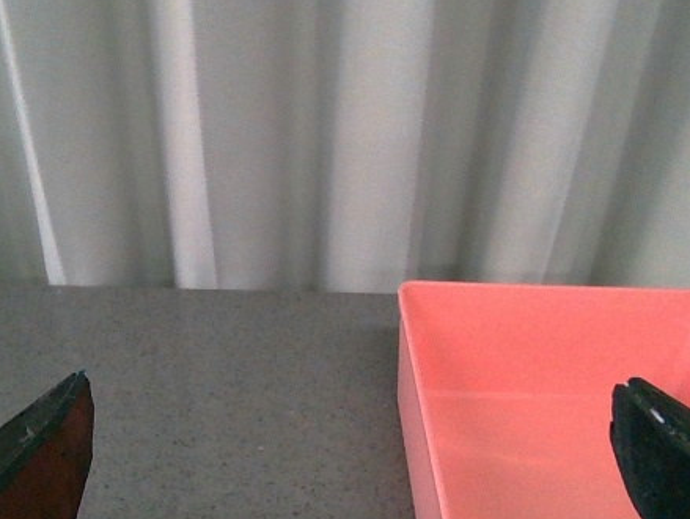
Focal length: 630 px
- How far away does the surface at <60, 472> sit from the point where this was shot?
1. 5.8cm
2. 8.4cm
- 2
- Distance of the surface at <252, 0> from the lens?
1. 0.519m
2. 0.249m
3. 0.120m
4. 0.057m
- 1
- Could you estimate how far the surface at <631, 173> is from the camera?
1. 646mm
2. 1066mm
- 1
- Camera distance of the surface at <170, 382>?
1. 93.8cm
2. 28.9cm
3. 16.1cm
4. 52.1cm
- 4
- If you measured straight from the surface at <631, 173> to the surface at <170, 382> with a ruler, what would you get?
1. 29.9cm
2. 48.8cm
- 2
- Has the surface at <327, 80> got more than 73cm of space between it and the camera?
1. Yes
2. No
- 2
